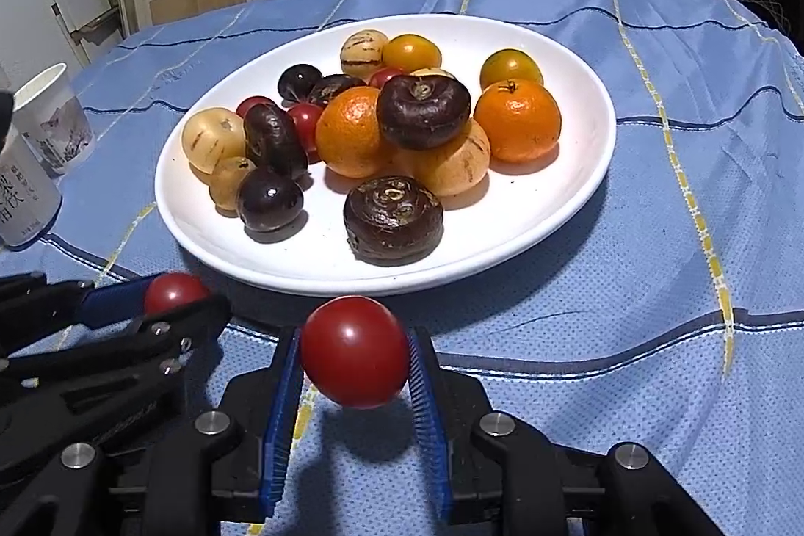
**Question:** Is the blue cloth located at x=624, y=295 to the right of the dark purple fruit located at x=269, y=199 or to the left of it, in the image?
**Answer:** right

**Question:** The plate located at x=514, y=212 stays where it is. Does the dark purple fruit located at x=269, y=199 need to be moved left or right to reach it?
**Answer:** right

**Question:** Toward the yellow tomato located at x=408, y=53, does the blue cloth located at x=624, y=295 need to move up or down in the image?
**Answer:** up

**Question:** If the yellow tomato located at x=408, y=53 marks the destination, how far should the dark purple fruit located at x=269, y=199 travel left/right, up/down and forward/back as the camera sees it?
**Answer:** 7.3 cm to the right, 9.6 cm up, 6.5 cm forward

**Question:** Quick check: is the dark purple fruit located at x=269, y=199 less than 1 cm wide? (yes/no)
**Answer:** no

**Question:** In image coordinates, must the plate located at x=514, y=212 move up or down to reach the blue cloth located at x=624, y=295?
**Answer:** down

